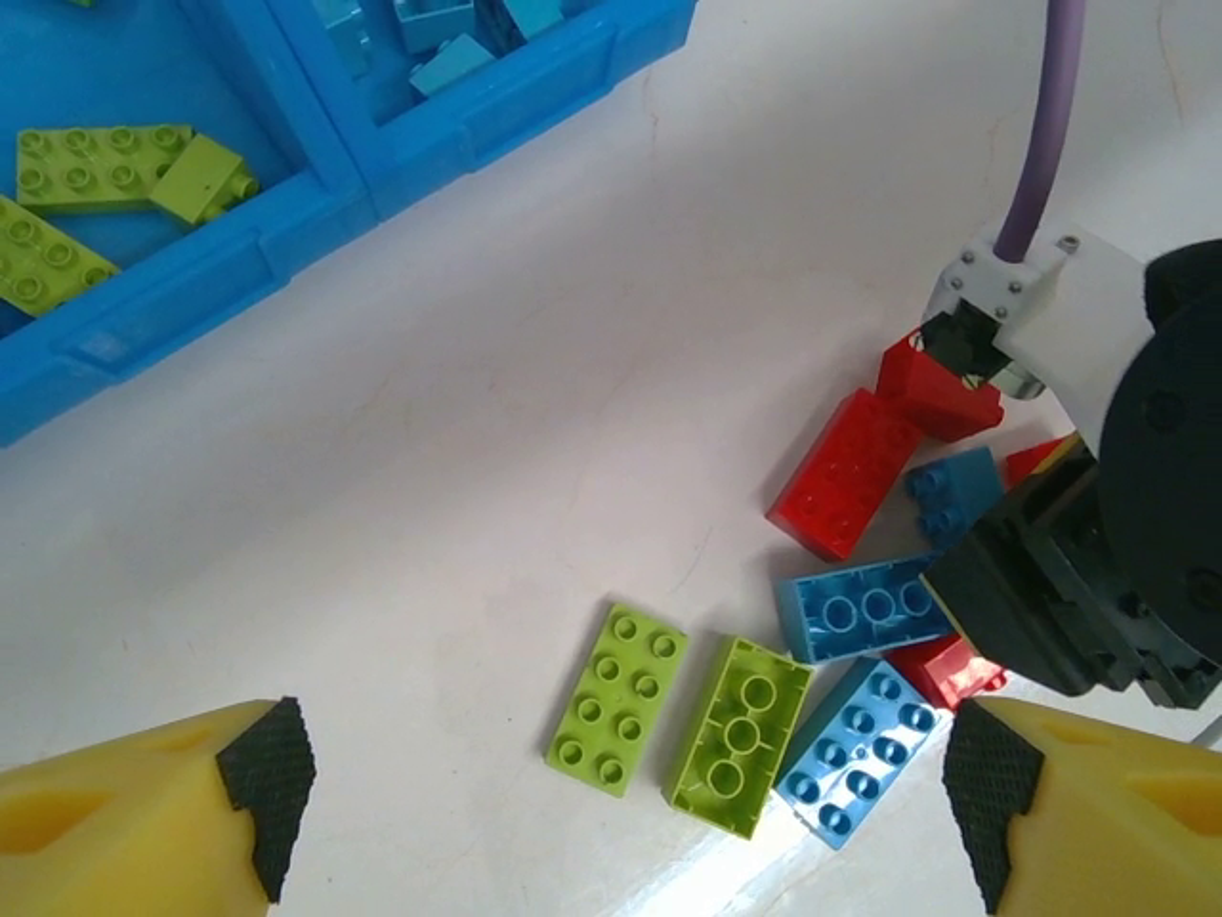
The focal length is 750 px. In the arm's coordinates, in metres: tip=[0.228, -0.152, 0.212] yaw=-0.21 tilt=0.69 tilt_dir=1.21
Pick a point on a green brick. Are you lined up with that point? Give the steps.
Green brick: at (608, 721)
Going straight down, the gripper lands at: (562, 670)
Offset right in the image ≈ 0.017 m
Offset up in the image ≈ -0.018 m
Image right, in the arm's axes = (cos(yaw), sin(yaw)) = (cos(-0.21), sin(-0.21)) = (0.978, -0.208)
Image up, in the arm's axes = (-sin(yaw), cos(yaw)) = (0.208, 0.978)
Move = offset right × image right + offset up × image up = 0.017 × (0.978, -0.208) + (-0.018) × (0.208, 0.978) = (0.013, -0.021) m
New position = tip + move = (0.228, -0.152) + (0.013, -0.021) = (0.241, -0.173) m
Distance to move = √(0.013² + (-0.021)²) = 0.025 m
Lined up (within 0.02 m)? 0.025 ≥ 0.02, so no
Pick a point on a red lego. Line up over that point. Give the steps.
Red lego: at (829, 501)
Going straight down, the gripper lands at: (562, 670)
Offset right in the image ≈ 0.103 m
Offset up in the image ≈ 0.062 m
Image right, in the arm's axes = (cos(yaw), sin(yaw)) = (cos(-0.21), sin(-0.21)) = (0.978, -0.208)
Image up, in the arm's axes = (-sin(yaw), cos(yaw)) = (0.208, 0.978)
Move = offset right × image right + offset up × image up = 0.103 × (0.978, -0.208) + 0.062 × (0.208, 0.978) = (0.114, 0.039) m
New position = tip + move = (0.228, -0.152) + (0.114, 0.039) = (0.342, -0.113) m
Distance to move = √(0.114² + 0.039²) = 0.120 m
Already lined up (within 0.02 m)? 0.120 ≥ 0.02, so no
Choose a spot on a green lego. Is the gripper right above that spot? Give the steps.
Green lego: at (79, 170)
Going straight down, the gripper lands at: (562, 670)
Offset right in the image ≈ -0.188 m
Offset up in the image ≈ 0.190 m
Image right, in the arm's axes = (cos(yaw), sin(yaw)) = (cos(-0.21), sin(-0.21)) = (0.978, -0.208)
Image up, in the arm's axes = (-sin(yaw), cos(yaw)) = (0.208, 0.978)
Move = offset right × image right + offset up × image up = -0.188 × (0.978, -0.208) + 0.190 × (0.208, 0.978) = (-0.144, 0.225) m
New position = tip + move = (0.228, -0.152) + (-0.144, 0.225) = (0.084, 0.073) m
Distance to move = √((-0.144)² + 0.225²) = 0.267 m
Lined up (within 0.02 m)? 0.267 ≥ 0.02, so no
